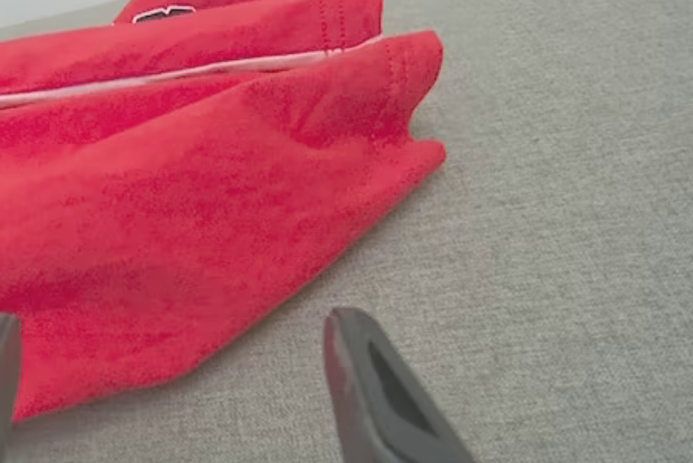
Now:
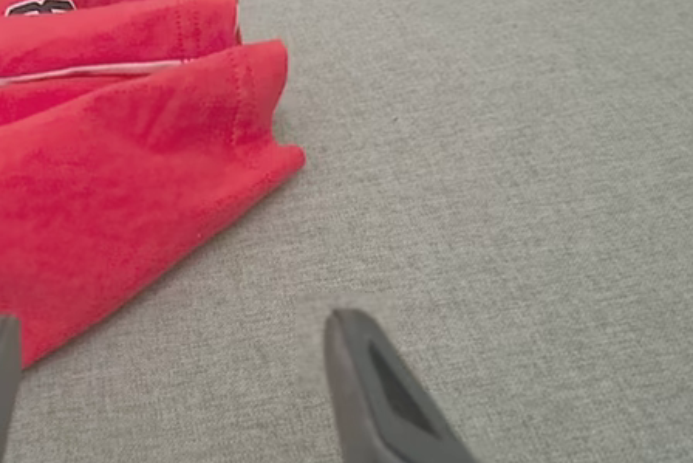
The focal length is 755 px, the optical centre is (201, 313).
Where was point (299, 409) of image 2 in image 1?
hidden
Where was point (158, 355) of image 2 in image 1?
[292, 378]
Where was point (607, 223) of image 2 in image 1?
out of view
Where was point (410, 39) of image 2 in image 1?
[546, 56]
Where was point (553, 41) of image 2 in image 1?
out of view
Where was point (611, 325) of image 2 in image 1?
out of view
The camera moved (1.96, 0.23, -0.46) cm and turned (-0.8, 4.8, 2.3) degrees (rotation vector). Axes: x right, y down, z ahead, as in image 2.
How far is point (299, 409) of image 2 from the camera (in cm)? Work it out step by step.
In image 1: hidden, so can't triangulate
Depth ≈ 18.8 cm
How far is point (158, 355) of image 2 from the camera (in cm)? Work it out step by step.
In image 1: (292, 378)
Lens distortion: small
Corrected for the turn = (292, 378) rotated by (0.8, -4.8, -2.3) degrees = (231, 365)
Disparity in x = 231 - 158 = 73 px
Pixels from centre = 231 - 201 = 30 px
Depth = (focal length · move right - pixels from centre · move ahead) / disparity = (755 · 1.96 - 30 · (-0.46)) / 73 = (1479.8 - (-13.8)) / 73 = 1493.6 / 73 = 20.5 cm
